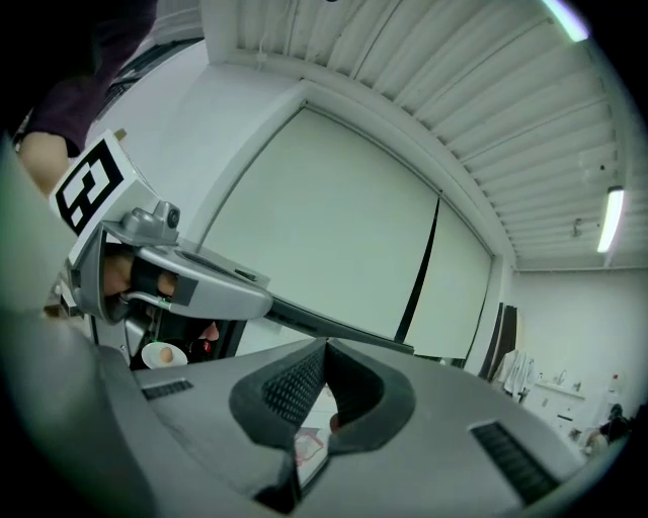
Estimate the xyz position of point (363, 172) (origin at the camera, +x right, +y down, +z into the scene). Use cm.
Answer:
(31.8, -75.7, 119.9)

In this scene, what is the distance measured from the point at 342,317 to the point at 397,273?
60.5 centimetres

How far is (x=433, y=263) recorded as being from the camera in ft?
4.535

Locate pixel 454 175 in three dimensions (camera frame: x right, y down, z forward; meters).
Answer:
(1.402, -0.933, 1.271)

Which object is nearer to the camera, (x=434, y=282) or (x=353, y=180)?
(x=353, y=180)

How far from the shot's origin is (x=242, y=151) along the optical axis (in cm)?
77.4

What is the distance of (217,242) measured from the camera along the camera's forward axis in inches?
33.34

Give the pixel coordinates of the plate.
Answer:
(162, 355)

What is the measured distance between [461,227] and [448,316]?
3.735 feet

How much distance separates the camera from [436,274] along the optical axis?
138.6 centimetres

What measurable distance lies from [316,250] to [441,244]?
138.6 centimetres

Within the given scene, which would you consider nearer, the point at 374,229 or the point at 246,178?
the point at 246,178

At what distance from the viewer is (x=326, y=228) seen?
1078mm

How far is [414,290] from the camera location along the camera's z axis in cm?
130.8

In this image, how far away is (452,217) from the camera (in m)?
1.530

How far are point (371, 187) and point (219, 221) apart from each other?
119.0 cm

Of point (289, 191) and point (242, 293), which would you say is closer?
point (242, 293)

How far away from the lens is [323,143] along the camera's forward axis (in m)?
1.099
